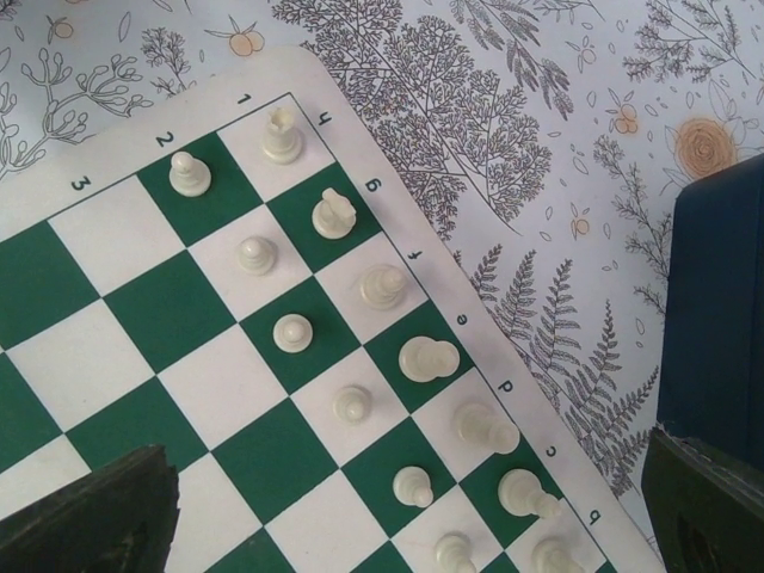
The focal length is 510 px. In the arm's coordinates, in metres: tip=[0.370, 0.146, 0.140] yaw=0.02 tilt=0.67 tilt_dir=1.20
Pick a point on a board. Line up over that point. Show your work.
Board: at (90, 349)
Where the gripper would land: (338, 419)
Error right in the image ≈ -0.096 m
Error up in the image ≈ 0.029 m
Image right, in the arm's axes = (cos(yaw), sin(yaw)) = (cos(0.02), sin(0.02)) = (1.000, 0.020)
Image up, in the arm's axes = (-sin(yaw), cos(yaw)) = (-0.020, 1.000)
Move = error right × image right + error up × image up = -0.096 × (1.000, 0.020) + 0.029 × (-0.020, 1.000) = (-0.097, 0.027) m
New position = tip + move = (0.370, 0.146) + (-0.097, 0.027) = (0.273, 0.173) m
Distance to move = √((-0.097)² + 0.027²) = 0.101 m
Lined up before the move (within 0.02 m)? 0.101 ≥ 0.02, so no
